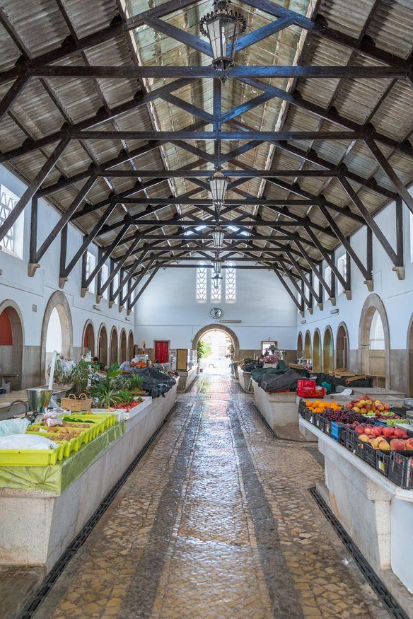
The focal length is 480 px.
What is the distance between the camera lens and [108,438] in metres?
4.97

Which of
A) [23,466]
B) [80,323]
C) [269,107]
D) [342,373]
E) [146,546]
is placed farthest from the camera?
[80,323]

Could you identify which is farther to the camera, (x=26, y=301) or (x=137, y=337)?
(x=137, y=337)

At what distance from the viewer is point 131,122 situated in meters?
9.98

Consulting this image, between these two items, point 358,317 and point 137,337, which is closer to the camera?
point 358,317

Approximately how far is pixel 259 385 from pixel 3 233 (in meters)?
6.44

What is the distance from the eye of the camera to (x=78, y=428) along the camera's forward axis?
4.35 m

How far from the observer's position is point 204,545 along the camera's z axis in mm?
4050

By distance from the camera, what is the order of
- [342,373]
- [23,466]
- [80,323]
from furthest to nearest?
1. [80,323]
2. [342,373]
3. [23,466]

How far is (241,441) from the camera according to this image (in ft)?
27.2

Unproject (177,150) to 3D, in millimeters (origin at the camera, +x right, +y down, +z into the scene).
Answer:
(-765, -4157, 12508)

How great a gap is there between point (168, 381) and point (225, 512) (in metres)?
6.68

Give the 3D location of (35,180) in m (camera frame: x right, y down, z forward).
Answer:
(-3.12, -2.35, 8.79)

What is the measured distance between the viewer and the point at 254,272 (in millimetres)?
24654

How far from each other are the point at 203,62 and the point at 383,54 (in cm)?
387

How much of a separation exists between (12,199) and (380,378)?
32.8 ft

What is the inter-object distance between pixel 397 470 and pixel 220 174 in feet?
18.6

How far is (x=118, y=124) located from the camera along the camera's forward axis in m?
9.79

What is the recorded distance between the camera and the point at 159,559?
376 centimetres

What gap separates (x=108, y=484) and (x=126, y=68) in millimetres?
5425

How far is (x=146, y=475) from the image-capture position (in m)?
6.14

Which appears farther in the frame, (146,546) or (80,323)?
(80,323)

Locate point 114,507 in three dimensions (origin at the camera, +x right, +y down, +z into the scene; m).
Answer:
(-0.94, 2.03, 4.93)
